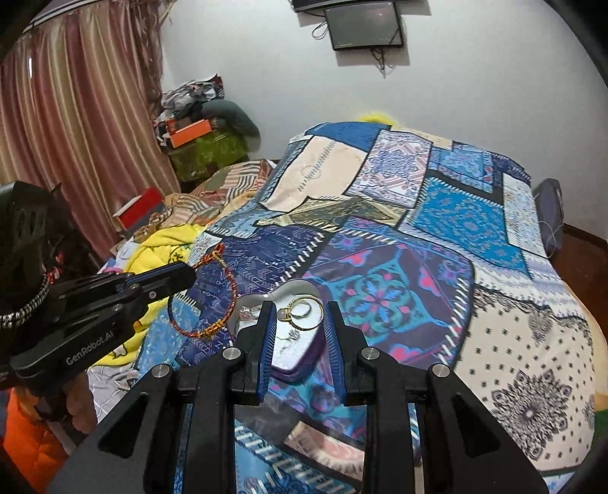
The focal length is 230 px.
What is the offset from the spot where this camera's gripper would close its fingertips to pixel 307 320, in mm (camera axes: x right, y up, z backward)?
(10, -29, -87)

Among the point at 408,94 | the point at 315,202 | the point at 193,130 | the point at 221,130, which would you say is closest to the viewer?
the point at 315,202

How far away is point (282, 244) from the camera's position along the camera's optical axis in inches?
12.95

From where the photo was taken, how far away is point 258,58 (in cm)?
117.4

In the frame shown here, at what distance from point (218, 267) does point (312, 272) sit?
15.1cm

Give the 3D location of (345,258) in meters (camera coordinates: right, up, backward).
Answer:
(0.060, -0.008, -0.284)

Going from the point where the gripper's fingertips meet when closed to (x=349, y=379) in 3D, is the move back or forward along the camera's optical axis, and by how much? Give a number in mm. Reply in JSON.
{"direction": "back", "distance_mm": 60}

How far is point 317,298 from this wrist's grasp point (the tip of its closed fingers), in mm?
105

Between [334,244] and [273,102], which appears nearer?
[334,244]

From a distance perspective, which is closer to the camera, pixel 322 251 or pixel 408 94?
pixel 322 251

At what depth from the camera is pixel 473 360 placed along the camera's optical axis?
16.7cm

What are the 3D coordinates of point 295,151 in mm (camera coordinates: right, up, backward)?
(-4, 286, -629)

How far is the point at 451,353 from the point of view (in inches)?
7.06

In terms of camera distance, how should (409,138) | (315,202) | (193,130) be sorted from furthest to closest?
(193,130)
(409,138)
(315,202)

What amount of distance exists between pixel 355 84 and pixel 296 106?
43.4cm

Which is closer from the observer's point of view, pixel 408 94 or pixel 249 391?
pixel 249 391

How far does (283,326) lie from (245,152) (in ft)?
5.890

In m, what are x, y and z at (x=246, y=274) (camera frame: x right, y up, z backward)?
(-0.065, -0.030, -0.297)

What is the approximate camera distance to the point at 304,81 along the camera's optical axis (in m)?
1.200

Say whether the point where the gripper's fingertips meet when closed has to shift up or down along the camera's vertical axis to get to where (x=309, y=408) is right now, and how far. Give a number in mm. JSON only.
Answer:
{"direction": "down", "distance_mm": 104}

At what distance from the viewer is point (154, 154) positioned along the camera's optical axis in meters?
1.475

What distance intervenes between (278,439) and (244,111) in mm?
1869

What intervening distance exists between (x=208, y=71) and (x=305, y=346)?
2.048m

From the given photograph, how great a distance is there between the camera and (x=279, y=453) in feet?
0.469

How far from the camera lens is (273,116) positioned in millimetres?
1470

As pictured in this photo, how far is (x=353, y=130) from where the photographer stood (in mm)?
649

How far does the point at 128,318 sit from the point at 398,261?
0.878ft
